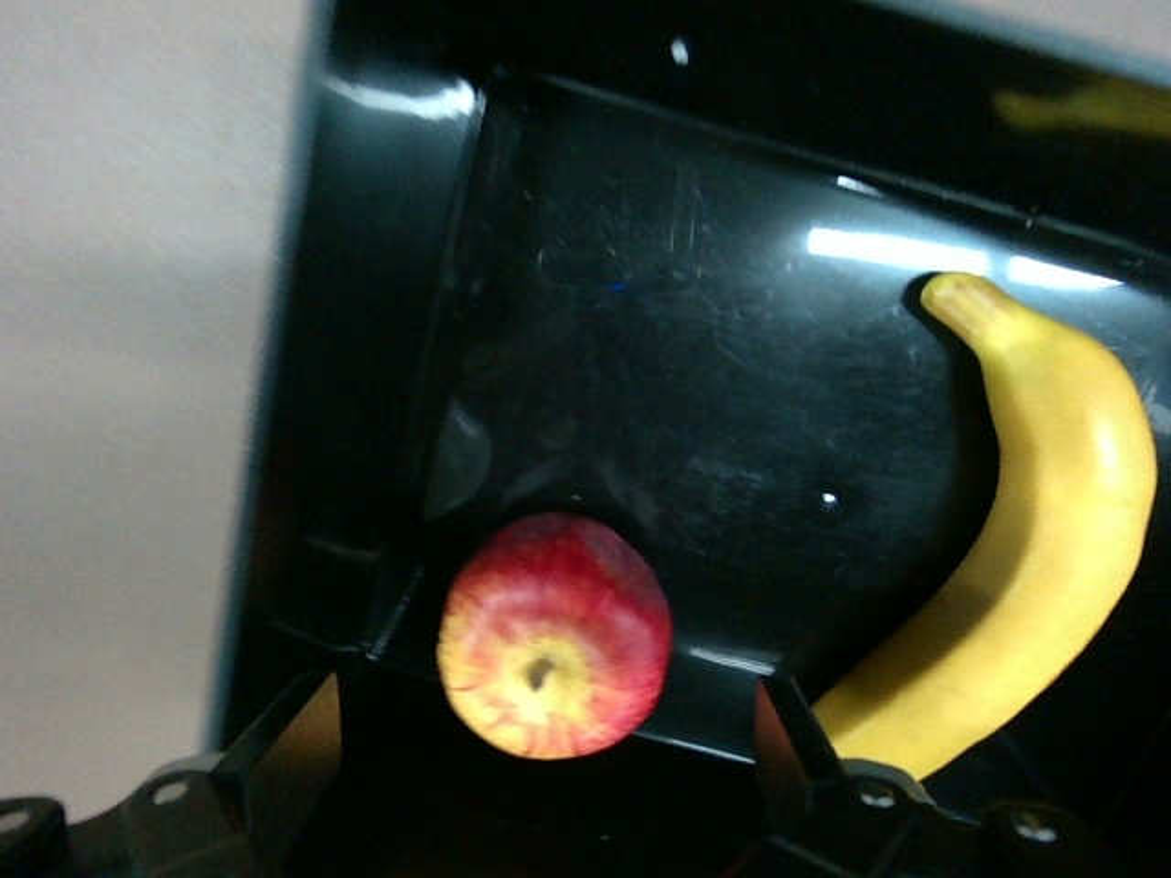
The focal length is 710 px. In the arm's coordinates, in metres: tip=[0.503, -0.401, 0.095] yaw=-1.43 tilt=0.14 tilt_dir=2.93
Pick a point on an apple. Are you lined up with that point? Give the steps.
Apple: at (555, 630)
Where the gripper would land: (560, 643)
Error right in the image ≈ -0.001 m
Error up in the image ≈ 0.004 m
Image right, in the arm's axes = (cos(yaw), sin(yaw)) = (cos(-1.43), sin(-1.43)) = (0.140, -0.990)
Image up, in the arm's axes = (-sin(yaw), cos(yaw)) = (0.990, 0.140)
Move = error right * image right + error up * image up = -0.001 * (0.140, -0.990) + 0.004 * (0.990, 0.140) = (0.004, 0.002) m
Target = tip + move = (0.503, -0.401) + (0.004, 0.002) = (0.507, -0.399) m
Length of the move = sqrt(0.004^2 + 0.002^2) = 0.004 m
Lined up (within 0.02 m)? 0.004 < 0.02, so yes
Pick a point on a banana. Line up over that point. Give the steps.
Banana: at (1051, 562)
Where the gripper would land: (560, 643)
Error right in the image ≈ 0.146 m
Error up in the image ≈ 0.014 m
Image right, in the arm's axes = (cos(yaw), sin(yaw)) = (cos(-1.43), sin(-1.43)) = (0.140, -0.990)
Image up, in the arm's axes = (-sin(yaw), cos(yaw)) = (0.990, 0.140)
Move = error right * image right + error up * image up = 0.146 * (0.140, -0.990) + 0.014 * (0.990, 0.140) = (0.034, -0.143) m
Target = tip + move = (0.503, -0.401) + (0.034, -0.143) = (0.537, -0.544) m
Length of the move = sqrt(0.034^2 + (-0.143)^2) = 0.147 m
Lined up before the move (within 0.02 m)? 0.147 >= 0.02, so no
